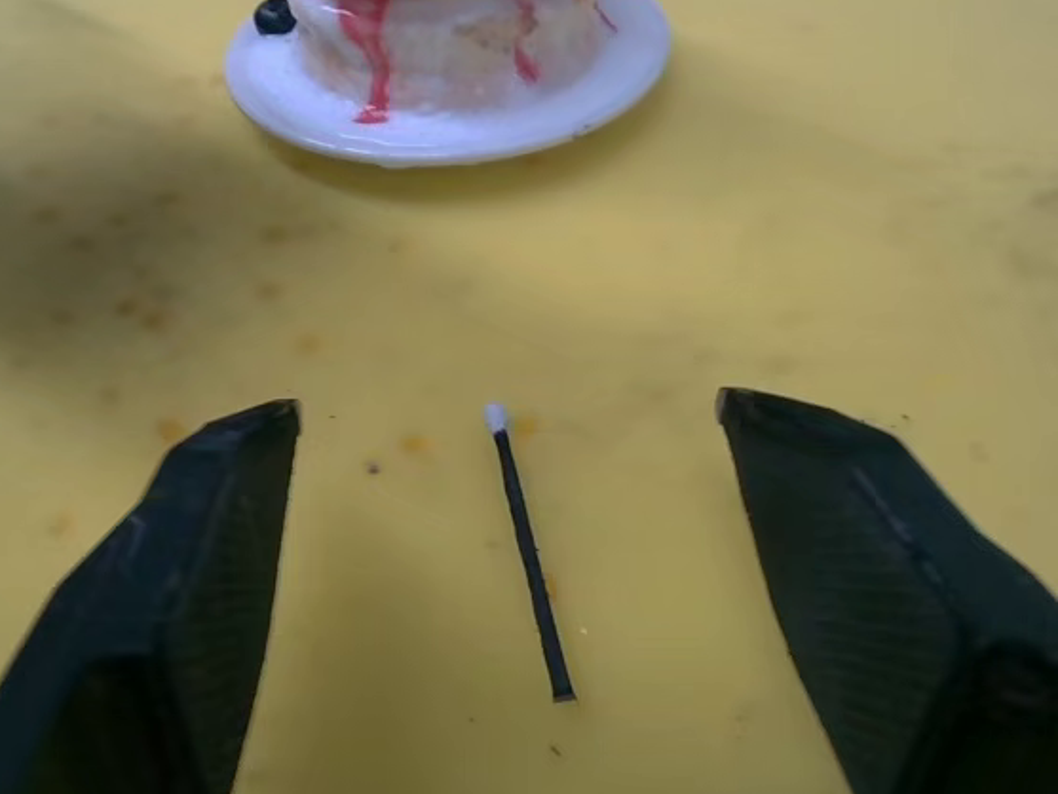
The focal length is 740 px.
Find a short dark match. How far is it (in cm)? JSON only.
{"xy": [530, 551], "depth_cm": 11.4}
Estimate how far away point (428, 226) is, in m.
0.167
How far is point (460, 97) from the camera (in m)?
0.170
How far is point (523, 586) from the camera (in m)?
0.110
